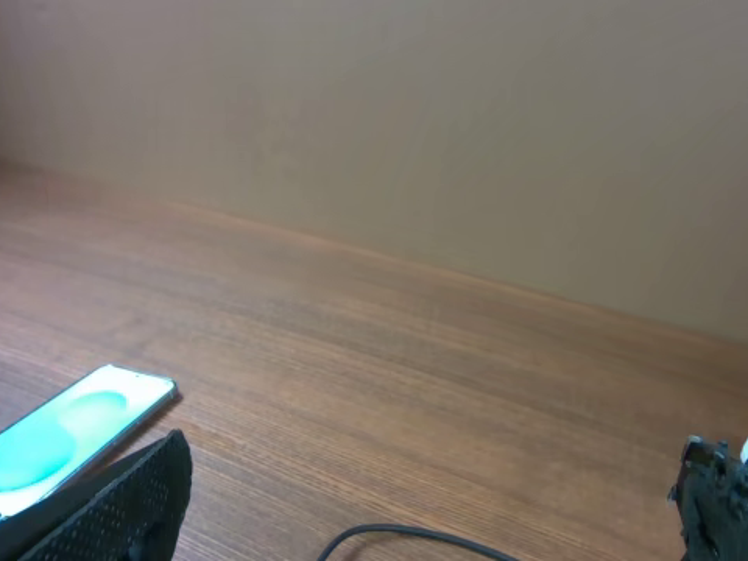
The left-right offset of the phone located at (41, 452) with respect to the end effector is 24.4 cm left.
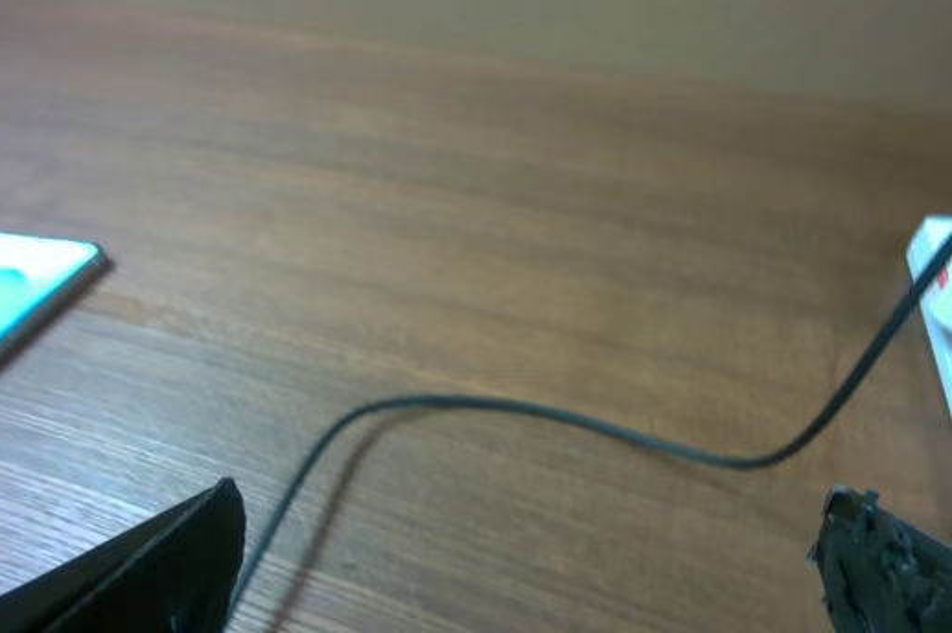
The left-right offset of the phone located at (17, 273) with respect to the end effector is 25.5 cm left.
